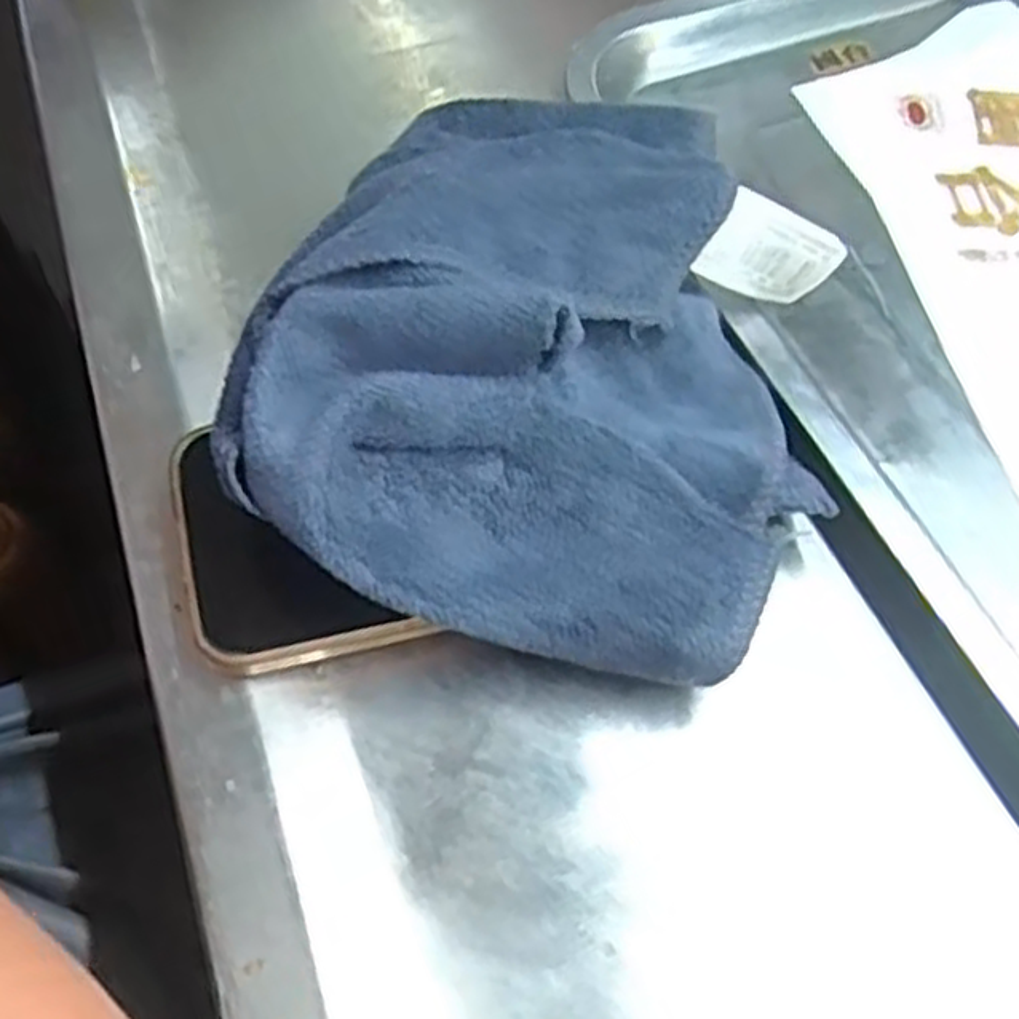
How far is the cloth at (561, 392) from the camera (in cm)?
30.4
